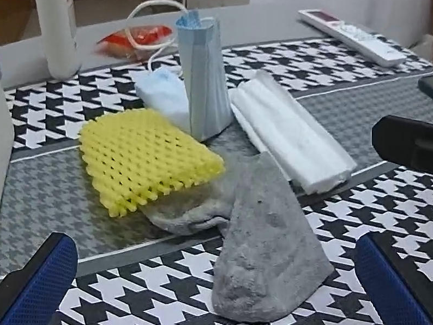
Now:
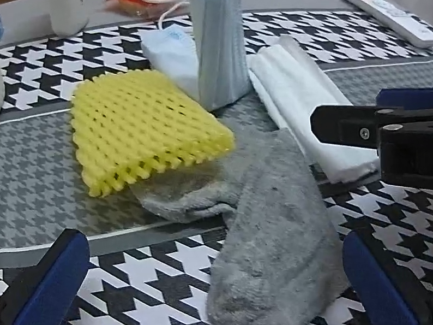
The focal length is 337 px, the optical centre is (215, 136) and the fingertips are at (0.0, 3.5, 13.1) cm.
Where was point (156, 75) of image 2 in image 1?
[151, 113]
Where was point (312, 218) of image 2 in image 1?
[293, 223]
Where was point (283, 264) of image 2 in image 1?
[272, 260]
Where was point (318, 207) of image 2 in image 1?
[297, 214]
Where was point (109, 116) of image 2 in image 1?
[117, 150]
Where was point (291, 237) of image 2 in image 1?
[276, 239]
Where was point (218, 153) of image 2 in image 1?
[211, 176]
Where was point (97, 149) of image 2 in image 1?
[112, 178]
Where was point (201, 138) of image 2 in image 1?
[197, 164]
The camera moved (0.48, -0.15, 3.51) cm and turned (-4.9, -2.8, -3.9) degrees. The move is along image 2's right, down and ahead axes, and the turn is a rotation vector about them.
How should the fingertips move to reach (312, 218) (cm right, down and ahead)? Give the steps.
Match in image 1: (293, 223)
Lens distortion: small
With the camera's turn undone = (293, 223) rotated by (4.9, 2.8, 3.9) degrees = (304, 199)
Shift in y = 199 - 218 = -19 px
Pixels from centre = 199 - 136 = 63 px
Depth = (focal length × move down - pixels from centre × move ahead) / shift = (337 × (-0.15) - 63 × 3.51) / (-19) = (-50.55 - 221.13) / (-19) = -271.68 / (-19) = 14.3 cm
Right of the camera ≈ 4.4 cm
Down from the camera ≈ 3.7 cm
Offset = (right, down, depth) - fingertips = (4.4, 3.7, 14.3) - (0.0, 3.5, 13.1) = (4.4, 0.2, 1.2) cm
Would the fingertips close on that exact spot? maybe
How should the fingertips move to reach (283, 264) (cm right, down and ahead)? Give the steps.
Match in image 1: (272, 260)
Lens distortion: large, but it has little effect on this depth
With the camera's turn undone = (272, 260) rotated by (4.9, 2.8, 3.9) degrees = (280, 233)
Shift in y = 233 - 264 = -31 px
Pixels from centre = 233 - 136 = 97 px
Depth = (focal length × move down - pixels from centre × move ahead) / shift = (337 × (-0.15) - 97 × 3.51) / (-31) = (-50.55 - 340.47) / (-31) = -391.02 / (-31) = 12.6 cm
Right of the camera ≈ 2.7 cm
Down from the camera ≈ 5.1 cm
Offset = (right, down, depth) - fingertips = (2.7, 5.1, 12.6) - (0.0, 3.5, 13.1) = (2.7, 1.6, -0.5) cm
Would the fingertips close on that exact spot? maybe
